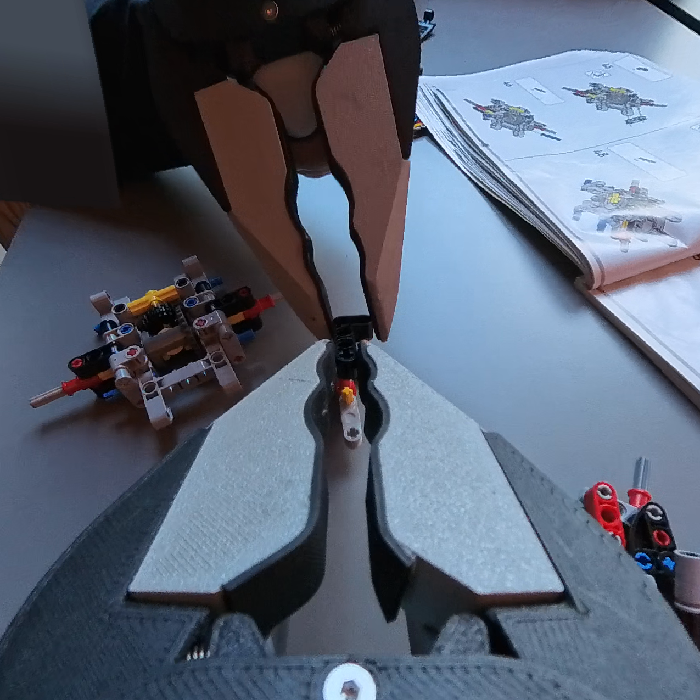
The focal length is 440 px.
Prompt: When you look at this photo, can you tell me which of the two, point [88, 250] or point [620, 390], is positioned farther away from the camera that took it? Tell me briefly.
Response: point [88, 250]

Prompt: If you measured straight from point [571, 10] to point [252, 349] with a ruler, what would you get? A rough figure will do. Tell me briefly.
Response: About 53 centimetres, straight-line.

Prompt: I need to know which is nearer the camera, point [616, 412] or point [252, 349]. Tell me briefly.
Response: The closer one is point [616, 412].

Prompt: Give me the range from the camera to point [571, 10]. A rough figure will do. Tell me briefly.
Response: Close to 50 centimetres.

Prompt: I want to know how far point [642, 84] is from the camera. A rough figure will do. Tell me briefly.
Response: The depth is 38 centimetres.

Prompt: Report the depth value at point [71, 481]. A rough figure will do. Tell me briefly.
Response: Depth: 19 centimetres.

